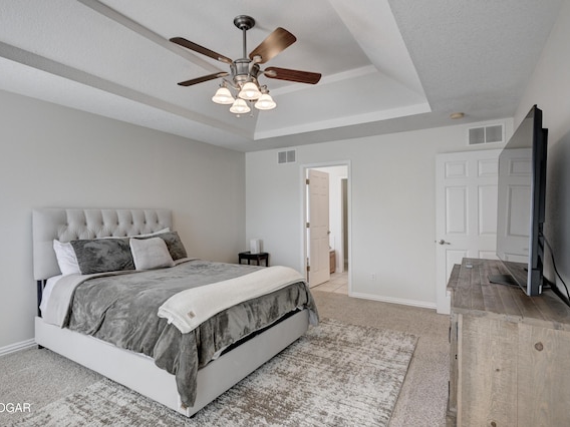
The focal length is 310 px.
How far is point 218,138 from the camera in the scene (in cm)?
477

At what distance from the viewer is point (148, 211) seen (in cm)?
403

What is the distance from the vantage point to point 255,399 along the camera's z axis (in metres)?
2.22

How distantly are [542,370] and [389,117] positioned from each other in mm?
3100

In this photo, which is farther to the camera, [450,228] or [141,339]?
[450,228]

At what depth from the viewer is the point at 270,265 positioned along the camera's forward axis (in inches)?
227

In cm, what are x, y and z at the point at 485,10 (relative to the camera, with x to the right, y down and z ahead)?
(115, -117, 184)

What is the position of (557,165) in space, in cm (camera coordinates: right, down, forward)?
(159, -28, 187)

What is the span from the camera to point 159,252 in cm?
344

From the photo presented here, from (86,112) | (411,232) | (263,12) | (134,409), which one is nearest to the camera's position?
(134,409)

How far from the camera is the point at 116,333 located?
227 centimetres

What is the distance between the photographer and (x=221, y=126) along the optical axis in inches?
169

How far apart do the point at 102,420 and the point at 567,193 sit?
301cm

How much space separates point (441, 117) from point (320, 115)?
147 cm

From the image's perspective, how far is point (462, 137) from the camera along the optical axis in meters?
4.14

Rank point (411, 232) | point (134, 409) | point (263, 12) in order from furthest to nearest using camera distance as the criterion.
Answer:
1. point (411, 232)
2. point (263, 12)
3. point (134, 409)

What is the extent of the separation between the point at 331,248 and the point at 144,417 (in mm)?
5586

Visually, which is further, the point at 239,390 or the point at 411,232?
the point at 411,232

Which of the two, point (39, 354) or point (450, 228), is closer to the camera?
point (39, 354)

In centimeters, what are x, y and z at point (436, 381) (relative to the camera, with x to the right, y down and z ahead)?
(117, 130, 246)

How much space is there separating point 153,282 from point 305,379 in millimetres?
1508

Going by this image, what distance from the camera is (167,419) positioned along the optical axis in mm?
2001

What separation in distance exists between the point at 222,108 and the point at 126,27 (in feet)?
5.20
